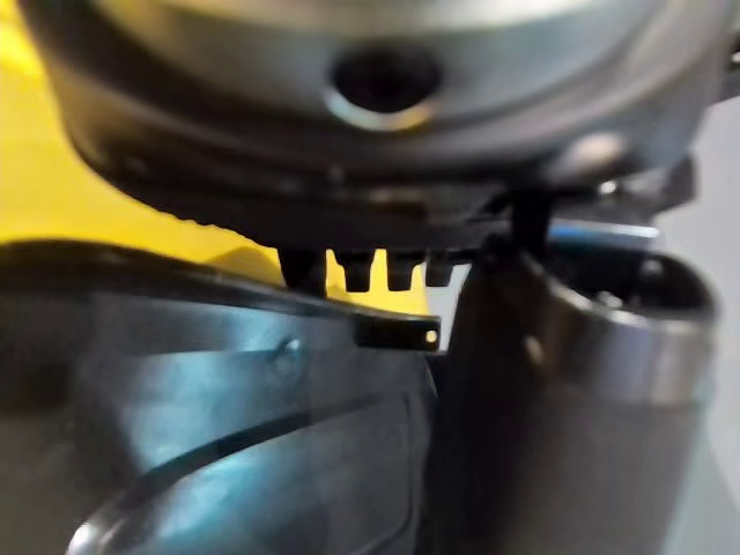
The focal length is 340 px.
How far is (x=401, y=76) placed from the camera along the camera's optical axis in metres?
0.05

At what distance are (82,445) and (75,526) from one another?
0.02m

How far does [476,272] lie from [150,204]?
0.07 meters

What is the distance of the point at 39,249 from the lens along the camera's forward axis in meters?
0.07

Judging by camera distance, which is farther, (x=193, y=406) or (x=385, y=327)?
(x=385, y=327)

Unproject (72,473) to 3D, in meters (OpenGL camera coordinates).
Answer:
(-0.072, -0.040, -0.078)

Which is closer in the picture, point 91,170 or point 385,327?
point 91,170

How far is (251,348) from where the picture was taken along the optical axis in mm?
113

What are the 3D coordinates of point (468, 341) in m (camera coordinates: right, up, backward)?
(0.015, -0.008, -0.063)

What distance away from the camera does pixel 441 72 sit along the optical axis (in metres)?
0.04

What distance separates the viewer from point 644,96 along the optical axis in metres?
0.05

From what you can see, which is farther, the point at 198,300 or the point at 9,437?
the point at 198,300

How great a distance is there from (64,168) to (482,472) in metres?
0.14

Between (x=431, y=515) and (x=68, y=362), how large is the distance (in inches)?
3.38

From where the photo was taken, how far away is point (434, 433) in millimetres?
75

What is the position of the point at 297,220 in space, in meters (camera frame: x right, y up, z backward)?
(-0.018, 0.016, -0.071)

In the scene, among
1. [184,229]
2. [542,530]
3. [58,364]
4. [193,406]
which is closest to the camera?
[542,530]

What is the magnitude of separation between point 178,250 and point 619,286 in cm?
14.1

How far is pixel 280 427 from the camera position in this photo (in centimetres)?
12.1

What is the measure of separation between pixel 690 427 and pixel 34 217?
0.15 m

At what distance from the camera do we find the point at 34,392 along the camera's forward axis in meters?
0.07

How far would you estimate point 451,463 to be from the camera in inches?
2.67

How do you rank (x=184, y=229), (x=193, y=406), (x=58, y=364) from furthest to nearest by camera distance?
(x=184, y=229), (x=193, y=406), (x=58, y=364)
